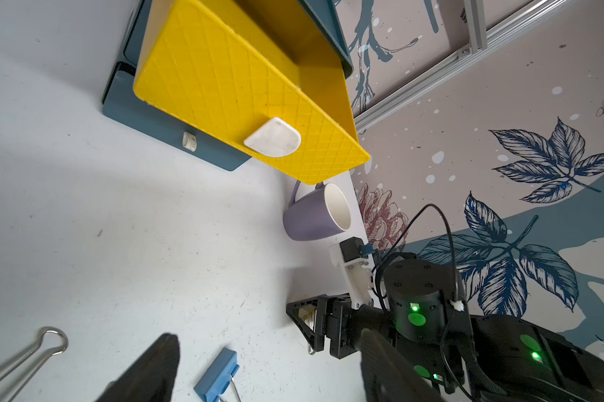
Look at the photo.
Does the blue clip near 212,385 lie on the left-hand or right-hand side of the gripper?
The answer is left.
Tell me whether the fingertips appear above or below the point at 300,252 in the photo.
The fingertips appear below the point at 300,252 in the photo.
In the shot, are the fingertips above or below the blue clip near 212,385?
In the shot, the fingertips are above the blue clip near 212,385.
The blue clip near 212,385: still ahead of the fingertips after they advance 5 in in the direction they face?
no
